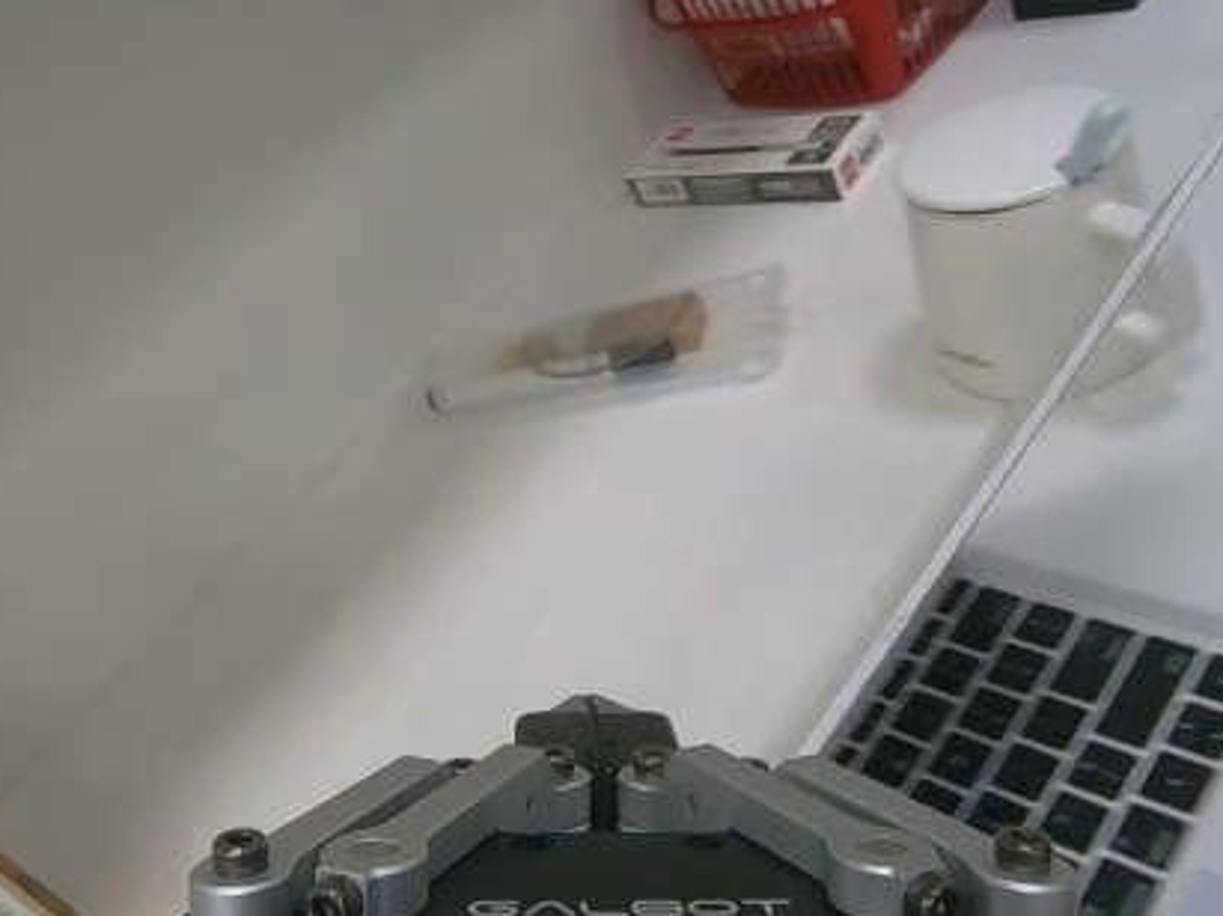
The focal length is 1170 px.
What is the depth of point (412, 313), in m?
0.686
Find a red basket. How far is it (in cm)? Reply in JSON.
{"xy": [834, 16], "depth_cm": 66.0}
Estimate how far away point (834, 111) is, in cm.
72.2
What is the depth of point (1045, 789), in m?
0.342
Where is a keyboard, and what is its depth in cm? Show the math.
Location: (1084, 727)
Edges: (896, 657), (1197, 812)
Apparent span = sqrt((1197 - 896)**2 + (812 - 657)**2) = 339 px
Actual span ~ 10.2 cm
Distance from the camera = focal length * actual span / apparent span = 1170 * 10.2 / 339 = 35.2 cm
